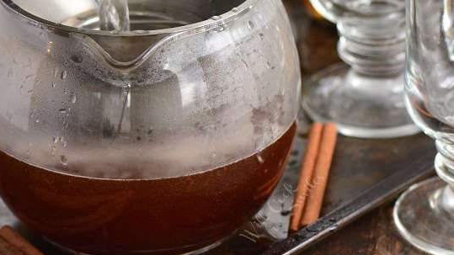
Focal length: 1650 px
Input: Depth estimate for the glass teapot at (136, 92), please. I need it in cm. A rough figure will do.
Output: 59 cm.
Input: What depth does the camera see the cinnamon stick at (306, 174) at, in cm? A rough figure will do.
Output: 69 cm.
